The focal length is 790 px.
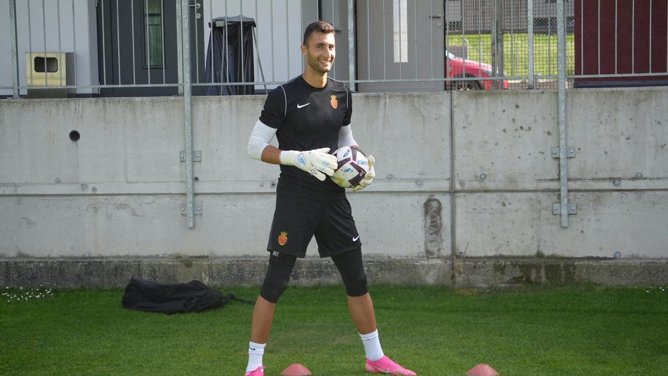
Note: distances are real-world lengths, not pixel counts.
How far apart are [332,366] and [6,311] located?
3620 mm

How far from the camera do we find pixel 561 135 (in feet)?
25.4

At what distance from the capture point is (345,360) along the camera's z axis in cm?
542

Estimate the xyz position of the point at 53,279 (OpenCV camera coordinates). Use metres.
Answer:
(-2.94, 0.96, 8.28)

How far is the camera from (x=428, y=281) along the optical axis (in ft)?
26.0

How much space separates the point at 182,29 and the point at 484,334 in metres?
4.40

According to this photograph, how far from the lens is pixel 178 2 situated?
823 centimetres

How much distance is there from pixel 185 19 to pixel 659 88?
4794 millimetres

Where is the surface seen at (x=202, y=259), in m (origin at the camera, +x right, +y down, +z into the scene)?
(-1.37, 0.74, 8.23)

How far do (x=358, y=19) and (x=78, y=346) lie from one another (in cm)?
761

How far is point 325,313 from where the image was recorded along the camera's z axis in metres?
6.98

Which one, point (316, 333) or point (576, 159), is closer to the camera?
point (316, 333)

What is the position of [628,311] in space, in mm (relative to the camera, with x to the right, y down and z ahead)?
(2527, 1057, 6781)

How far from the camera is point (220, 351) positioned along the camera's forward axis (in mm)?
5691

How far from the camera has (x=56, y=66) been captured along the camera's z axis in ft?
33.5

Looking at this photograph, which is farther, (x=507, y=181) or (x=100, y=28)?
(x=100, y=28)

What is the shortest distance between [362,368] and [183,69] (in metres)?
4.27

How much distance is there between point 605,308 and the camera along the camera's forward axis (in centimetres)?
688

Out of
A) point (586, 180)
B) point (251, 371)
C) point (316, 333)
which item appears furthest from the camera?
point (586, 180)

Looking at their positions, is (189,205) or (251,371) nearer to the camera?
(251,371)

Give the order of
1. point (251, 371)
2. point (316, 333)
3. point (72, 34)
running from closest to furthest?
point (251, 371) → point (316, 333) → point (72, 34)

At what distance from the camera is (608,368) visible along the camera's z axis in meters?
5.06

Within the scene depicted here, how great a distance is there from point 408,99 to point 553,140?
1.49 m
